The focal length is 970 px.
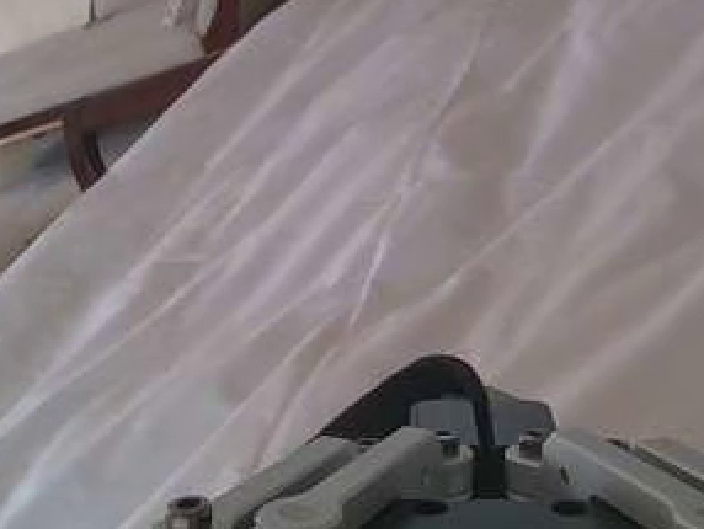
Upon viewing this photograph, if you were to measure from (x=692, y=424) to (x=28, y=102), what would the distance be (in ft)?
10.732

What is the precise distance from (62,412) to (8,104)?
296.6 cm

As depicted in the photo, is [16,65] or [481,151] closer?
[481,151]

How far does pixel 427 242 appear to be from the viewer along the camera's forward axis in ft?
2.301

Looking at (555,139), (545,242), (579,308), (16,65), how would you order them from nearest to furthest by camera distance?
(579,308) < (545,242) < (555,139) < (16,65)

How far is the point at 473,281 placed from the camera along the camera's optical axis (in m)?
0.636

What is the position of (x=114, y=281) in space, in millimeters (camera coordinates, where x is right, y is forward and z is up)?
(-216, 906, -14)

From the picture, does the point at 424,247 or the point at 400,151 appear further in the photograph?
the point at 400,151

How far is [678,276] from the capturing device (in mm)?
538

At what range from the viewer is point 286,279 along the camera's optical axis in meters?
0.750

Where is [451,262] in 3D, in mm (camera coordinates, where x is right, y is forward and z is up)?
(70, 668, 2)

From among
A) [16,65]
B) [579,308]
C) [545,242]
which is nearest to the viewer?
[579,308]

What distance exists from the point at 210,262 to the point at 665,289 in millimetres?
432

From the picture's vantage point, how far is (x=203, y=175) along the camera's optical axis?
1040 mm

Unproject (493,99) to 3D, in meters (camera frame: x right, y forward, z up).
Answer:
(0.129, 0.856, 0.149)

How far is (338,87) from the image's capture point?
1.070 meters

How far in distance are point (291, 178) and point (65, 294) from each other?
235mm

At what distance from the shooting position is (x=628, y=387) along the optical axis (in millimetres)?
481

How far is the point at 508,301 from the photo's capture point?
599 millimetres

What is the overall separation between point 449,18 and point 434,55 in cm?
10.9

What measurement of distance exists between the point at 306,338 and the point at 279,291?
0.278 feet

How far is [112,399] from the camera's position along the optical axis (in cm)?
71.5
